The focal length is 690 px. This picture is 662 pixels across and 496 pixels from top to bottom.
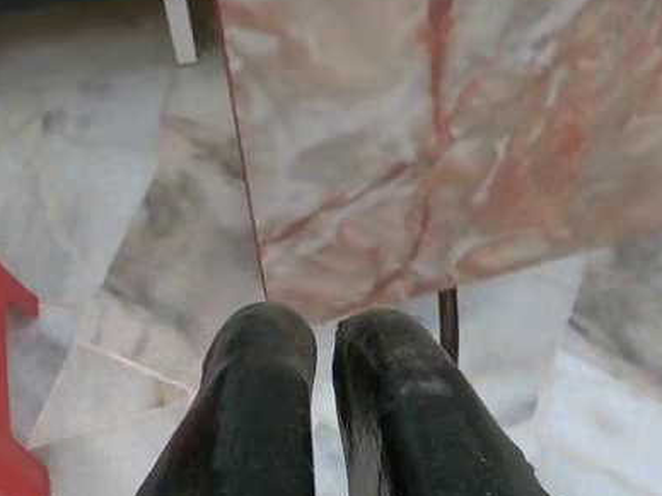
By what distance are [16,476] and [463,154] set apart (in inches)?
23.77

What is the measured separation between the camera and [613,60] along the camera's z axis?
1.744 ft

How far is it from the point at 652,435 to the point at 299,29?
2.244 ft

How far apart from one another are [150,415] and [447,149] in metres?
0.531

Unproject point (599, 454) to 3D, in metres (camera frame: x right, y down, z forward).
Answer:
(0.315, 0.245, 0.839)

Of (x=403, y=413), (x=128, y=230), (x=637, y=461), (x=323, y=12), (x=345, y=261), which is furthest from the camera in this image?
(x=128, y=230)

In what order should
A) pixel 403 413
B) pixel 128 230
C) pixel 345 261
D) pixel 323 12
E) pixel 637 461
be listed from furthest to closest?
pixel 128 230 → pixel 637 461 → pixel 345 261 → pixel 323 12 → pixel 403 413

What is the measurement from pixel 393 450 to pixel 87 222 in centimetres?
104.3

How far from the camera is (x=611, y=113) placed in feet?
1.895

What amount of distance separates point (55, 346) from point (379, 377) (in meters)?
0.930

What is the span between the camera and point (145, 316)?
3.087 ft

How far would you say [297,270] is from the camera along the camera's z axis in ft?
1.992

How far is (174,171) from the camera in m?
1.091

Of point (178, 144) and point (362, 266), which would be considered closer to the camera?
point (362, 266)

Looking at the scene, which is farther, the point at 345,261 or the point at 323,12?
the point at 345,261

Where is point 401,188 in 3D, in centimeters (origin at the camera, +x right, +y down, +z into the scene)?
(5.4, -4.7, 56.8)

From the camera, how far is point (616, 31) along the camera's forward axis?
51.2 centimetres

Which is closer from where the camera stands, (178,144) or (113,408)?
(113,408)

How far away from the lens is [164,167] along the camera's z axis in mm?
1096

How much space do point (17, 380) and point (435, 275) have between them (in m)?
0.579

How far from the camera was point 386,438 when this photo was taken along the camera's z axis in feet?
0.226

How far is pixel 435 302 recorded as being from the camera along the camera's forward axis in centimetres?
95.3

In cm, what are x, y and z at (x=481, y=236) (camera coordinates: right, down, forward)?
(13.5, -1.0, 65.2)
